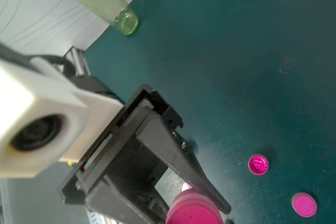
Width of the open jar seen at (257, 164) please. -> About 34 mm
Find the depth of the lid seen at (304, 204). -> About 275 mm
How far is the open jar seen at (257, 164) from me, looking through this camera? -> About 296 mm
